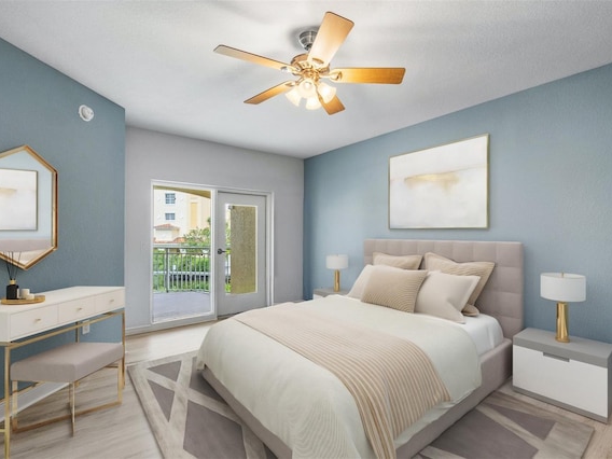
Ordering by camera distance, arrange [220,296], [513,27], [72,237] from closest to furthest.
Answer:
[513,27] < [72,237] < [220,296]

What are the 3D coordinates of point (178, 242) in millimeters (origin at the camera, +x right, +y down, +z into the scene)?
(-2597, 275, 6657)

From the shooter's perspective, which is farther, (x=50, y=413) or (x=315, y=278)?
(x=315, y=278)

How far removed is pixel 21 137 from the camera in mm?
2473

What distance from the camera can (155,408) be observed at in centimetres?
236

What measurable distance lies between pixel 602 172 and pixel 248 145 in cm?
410

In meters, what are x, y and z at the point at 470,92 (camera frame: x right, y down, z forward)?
(1.54, -1.28, 2.89)

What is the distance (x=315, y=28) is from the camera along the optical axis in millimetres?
2038

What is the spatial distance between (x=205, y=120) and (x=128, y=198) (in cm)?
139

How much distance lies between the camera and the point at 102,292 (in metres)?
2.57

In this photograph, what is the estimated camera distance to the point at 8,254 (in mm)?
2368

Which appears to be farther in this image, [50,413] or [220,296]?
[220,296]

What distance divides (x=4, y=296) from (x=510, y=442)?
3.52 m

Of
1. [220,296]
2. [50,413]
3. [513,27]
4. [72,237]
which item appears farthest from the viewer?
[220,296]

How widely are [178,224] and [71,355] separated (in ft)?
15.8

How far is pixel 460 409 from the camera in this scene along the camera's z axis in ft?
6.97

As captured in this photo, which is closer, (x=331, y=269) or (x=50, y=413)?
(x=50, y=413)

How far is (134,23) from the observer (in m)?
2.05

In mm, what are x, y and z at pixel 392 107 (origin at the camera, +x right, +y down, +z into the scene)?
(911, -1275, 3275)

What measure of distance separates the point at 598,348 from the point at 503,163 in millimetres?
1717

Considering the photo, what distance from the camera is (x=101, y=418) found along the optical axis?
7.49 ft

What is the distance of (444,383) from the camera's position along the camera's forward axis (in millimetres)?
1957

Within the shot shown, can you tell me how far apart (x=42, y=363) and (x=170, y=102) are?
8.07 feet
